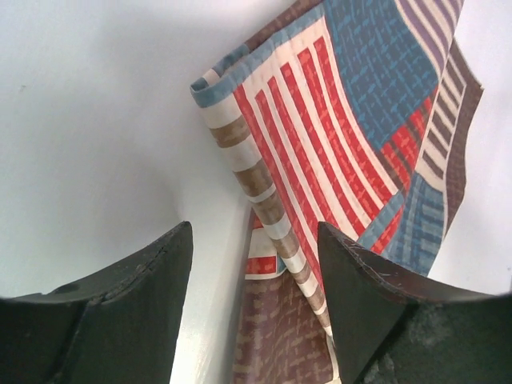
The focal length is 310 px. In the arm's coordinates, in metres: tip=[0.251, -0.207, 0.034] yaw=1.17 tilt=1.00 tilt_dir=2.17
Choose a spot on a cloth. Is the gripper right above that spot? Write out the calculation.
Cloth: pixel (338, 114)
Spot straight below the gripper: (226, 224)
Gap right in the image ≈ 0.081 m
Gap up in the image ≈ 0.063 m
Image right, in the arm's axes = (cos(yaw), sin(yaw)) = (cos(1.17), sin(1.17)) = (0.390, 0.921)
Image up, in the arm's axes = (-sin(yaw), cos(yaw)) = (-0.921, 0.390)
Move = gap right × image right + gap up × image up = 0.081 × (0.390, 0.921) + 0.063 × (-0.921, 0.390) = (-0.026, 0.099) m
Target = tip + move = (0.251, -0.207) + (-0.026, 0.099) = (0.225, -0.108) m
Length of the move = √((-0.026)² + 0.099²) = 0.102 m
Lined up (within 0.02 m)? 0.102 ≥ 0.02, so no
